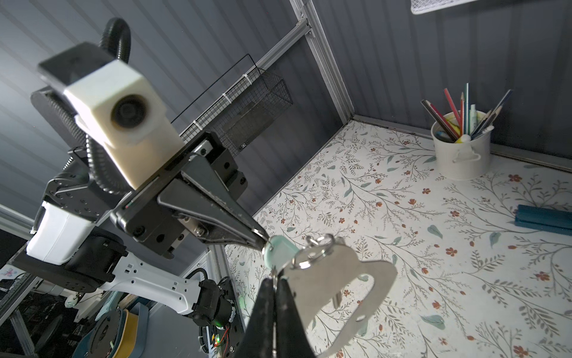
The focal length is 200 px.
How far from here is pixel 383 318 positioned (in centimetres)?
38.7

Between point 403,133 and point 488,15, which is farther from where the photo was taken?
point 403,133

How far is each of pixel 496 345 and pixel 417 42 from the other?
0.551 meters

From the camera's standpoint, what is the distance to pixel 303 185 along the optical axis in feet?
2.459

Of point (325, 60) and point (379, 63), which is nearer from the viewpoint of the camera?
point (379, 63)

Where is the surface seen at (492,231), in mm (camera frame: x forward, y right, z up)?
(375, 406, -100)

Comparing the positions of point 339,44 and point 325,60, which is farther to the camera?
point 325,60

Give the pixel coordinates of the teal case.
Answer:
[544,218]

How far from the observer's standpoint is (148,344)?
69.9 centimetres

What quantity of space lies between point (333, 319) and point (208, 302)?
0.304m

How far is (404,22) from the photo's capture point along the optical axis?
45.9 cm

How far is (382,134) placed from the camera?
680 mm

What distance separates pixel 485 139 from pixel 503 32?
170 millimetres

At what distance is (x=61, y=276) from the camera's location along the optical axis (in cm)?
31.8

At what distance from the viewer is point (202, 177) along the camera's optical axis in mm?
149

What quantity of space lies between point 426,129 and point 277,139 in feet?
1.609

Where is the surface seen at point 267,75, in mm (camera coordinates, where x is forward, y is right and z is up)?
(674, -26, 312)

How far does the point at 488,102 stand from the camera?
0.433m
